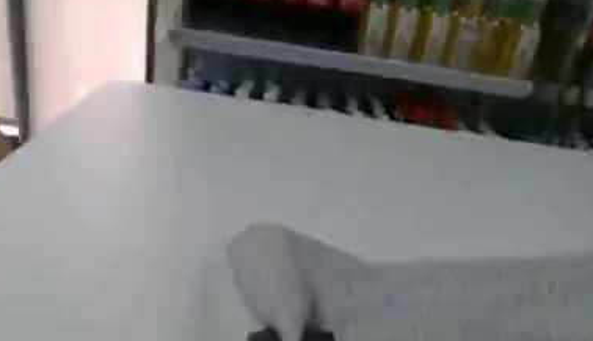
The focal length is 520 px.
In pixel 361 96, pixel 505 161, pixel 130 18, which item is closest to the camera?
pixel 505 161

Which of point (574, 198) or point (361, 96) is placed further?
point (361, 96)

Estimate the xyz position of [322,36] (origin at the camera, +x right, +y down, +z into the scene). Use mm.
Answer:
(61, -330, 1330)

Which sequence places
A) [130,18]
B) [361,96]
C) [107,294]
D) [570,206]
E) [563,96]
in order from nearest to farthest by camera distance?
[107,294] → [570,206] → [563,96] → [361,96] → [130,18]

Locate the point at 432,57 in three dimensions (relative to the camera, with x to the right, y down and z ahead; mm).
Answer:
(325, -271, 1307)

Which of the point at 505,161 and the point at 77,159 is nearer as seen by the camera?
the point at 77,159

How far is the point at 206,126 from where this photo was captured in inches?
18.59

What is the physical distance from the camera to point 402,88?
4.964 feet

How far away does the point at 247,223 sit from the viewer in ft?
1.06

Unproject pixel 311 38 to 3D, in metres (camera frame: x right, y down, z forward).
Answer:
(0.033, -0.324, 1.319)

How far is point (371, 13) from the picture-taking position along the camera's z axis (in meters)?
1.27

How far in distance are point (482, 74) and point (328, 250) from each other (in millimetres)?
1124

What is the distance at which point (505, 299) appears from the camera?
0.963 ft

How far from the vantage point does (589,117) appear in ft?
5.06

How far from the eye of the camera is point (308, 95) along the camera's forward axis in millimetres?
1498

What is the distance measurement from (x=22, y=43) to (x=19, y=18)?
8.7cm

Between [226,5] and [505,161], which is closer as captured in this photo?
[505,161]

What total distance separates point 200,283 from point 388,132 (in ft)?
1.08

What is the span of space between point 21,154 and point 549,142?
1.20 m

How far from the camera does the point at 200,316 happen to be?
9.34 inches

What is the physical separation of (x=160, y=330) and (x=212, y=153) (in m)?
0.21

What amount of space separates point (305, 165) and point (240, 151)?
5.5cm

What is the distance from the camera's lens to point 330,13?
4.284ft
